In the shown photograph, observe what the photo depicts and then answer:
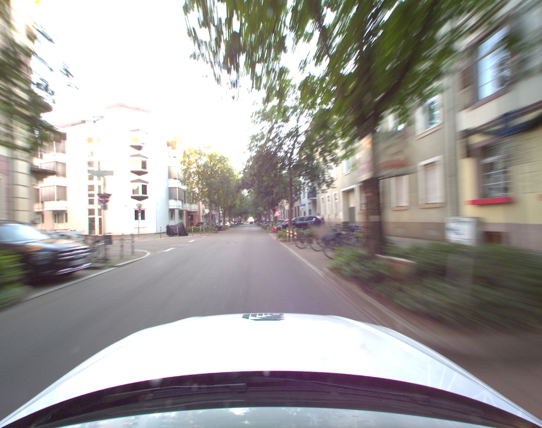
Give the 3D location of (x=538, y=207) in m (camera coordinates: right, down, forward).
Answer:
(7.86, -0.19, 7.86)

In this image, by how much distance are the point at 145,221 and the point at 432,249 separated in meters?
29.4

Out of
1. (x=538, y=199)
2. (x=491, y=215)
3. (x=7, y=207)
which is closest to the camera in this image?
(x=538, y=199)

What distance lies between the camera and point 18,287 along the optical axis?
5.07m

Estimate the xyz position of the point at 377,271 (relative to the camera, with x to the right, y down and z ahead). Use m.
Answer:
(2.03, 1.10, 4.97)

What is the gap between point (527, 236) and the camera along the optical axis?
26.8 feet

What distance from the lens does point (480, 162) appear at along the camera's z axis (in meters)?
9.77

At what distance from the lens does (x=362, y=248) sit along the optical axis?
5.49 meters

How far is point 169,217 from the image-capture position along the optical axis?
3400 cm

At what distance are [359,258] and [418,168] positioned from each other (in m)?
10.2

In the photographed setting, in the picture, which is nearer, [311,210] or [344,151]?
[344,151]

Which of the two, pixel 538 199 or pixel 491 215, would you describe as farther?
pixel 491 215

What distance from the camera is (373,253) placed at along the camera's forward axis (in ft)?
16.8

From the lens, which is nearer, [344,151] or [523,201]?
[344,151]

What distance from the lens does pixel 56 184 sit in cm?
2890

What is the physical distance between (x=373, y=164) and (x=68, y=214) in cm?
3638

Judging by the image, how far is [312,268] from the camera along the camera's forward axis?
776 cm

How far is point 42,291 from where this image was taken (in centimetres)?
571

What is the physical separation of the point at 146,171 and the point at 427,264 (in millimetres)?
29828

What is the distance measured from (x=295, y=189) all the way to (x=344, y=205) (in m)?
10.9

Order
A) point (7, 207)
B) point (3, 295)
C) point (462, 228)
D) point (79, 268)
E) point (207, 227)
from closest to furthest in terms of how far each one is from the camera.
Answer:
point (3, 295) < point (79, 268) < point (462, 228) < point (7, 207) < point (207, 227)

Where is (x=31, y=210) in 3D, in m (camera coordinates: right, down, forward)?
(-12.39, -0.16, 12.47)

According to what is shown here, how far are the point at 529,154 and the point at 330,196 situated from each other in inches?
784
